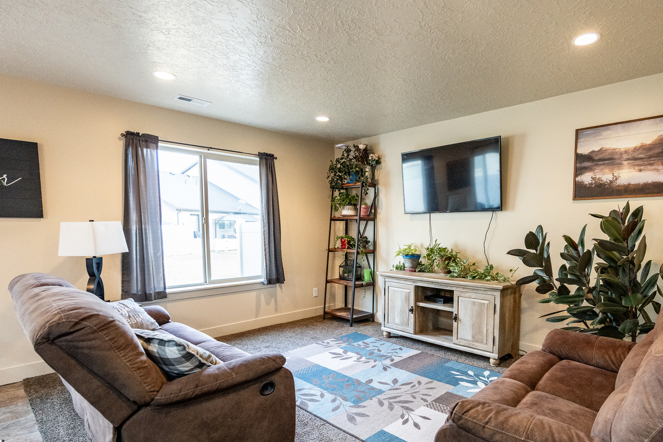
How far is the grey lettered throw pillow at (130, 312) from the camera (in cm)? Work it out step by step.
Edges: (108, 303), (159, 327)
Actual span ≈ 39.8 cm
Span in pixels = √((159 − 108)² + (327 − 303)²) = 56 px
Focal length ≈ 380 px
Depth = focal length × actual span ÷ span in pixels = 380 × 39.8 ÷ 56 = 270.1 cm
